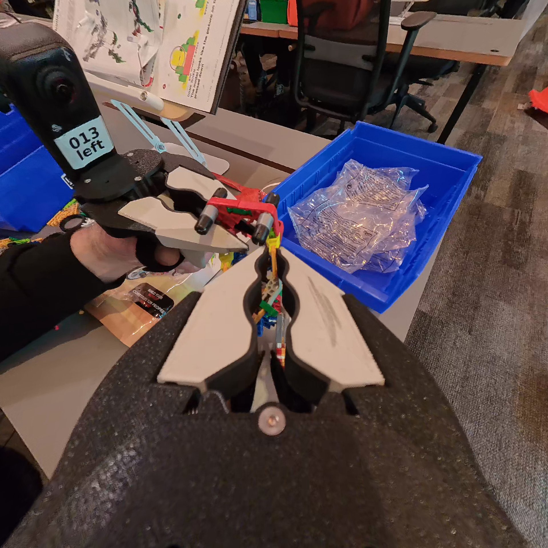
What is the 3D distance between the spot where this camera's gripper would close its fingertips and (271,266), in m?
0.01

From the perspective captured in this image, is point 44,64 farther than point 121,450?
Yes

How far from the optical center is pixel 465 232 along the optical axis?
1.35m

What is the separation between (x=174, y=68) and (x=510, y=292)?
1579 millimetres

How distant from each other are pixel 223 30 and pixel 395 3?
1846mm

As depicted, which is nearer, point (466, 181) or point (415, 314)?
point (466, 181)

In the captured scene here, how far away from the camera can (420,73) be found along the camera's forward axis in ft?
5.25

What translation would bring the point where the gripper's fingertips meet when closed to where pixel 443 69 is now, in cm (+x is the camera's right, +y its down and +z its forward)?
(119.7, -142.9, 147.3)

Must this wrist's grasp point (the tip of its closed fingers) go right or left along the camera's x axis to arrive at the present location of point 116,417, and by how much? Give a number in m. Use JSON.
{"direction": "left", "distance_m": 0.038}

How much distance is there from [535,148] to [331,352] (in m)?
2.84

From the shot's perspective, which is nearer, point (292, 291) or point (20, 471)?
point (292, 291)

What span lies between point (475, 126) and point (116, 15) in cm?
275.8

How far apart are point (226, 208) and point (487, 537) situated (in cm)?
15.4

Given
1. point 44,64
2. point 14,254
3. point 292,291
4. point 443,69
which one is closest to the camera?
point 292,291

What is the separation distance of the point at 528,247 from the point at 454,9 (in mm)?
1734

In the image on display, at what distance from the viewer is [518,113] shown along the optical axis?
2123 millimetres

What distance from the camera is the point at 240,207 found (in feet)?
0.47

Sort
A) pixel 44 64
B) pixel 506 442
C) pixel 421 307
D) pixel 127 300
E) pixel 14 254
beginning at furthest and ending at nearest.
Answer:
1. pixel 421 307
2. pixel 506 442
3. pixel 127 300
4. pixel 14 254
5. pixel 44 64

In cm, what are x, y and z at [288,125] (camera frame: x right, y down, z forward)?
(12.9, -135.9, 209.9)

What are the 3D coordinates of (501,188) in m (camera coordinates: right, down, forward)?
(1.533, -0.579, 1.553)

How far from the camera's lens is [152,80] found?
34.9 cm

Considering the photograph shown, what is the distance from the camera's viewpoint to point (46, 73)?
0.14 meters

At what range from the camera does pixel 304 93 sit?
1352 millimetres

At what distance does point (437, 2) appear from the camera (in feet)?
5.26

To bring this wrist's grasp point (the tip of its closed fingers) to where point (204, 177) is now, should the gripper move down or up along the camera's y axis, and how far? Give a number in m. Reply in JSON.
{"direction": "up", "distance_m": 0.064}

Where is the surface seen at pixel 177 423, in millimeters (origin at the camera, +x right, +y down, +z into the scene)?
(-21, 33, 51)

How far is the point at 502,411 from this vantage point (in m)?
0.87
